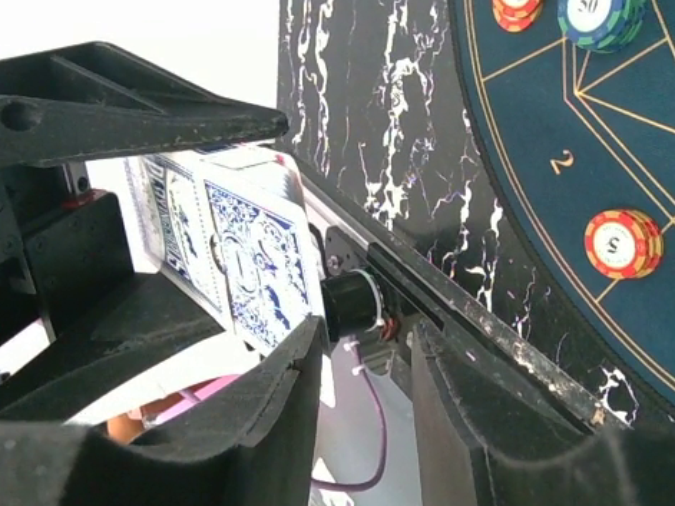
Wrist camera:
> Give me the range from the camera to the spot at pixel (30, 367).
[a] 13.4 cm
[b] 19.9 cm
[b]
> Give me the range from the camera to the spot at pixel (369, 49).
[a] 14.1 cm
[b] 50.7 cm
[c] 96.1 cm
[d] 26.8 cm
[b]
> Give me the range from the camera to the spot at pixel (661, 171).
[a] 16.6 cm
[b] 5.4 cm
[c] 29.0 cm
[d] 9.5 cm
[c]
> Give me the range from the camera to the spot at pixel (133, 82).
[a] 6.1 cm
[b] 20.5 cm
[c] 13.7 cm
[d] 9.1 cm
[b]
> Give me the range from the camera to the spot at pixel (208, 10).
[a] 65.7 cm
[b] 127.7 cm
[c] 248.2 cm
[a]
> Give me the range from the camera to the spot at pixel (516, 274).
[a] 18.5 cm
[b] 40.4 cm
[b]
